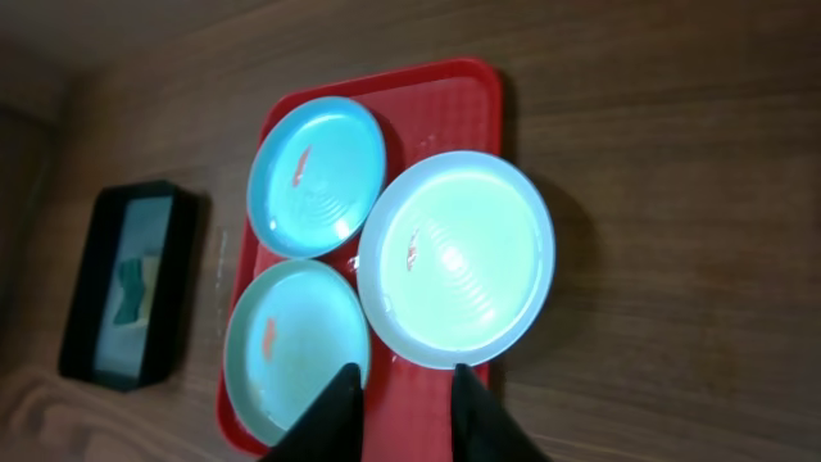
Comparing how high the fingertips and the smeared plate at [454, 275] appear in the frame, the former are lower.
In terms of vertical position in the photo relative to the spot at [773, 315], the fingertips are further down.
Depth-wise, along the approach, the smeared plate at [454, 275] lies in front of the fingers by 24.7 cm.
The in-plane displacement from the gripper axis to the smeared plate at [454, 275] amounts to 4.1 cm to the right and 11.9 cm down.
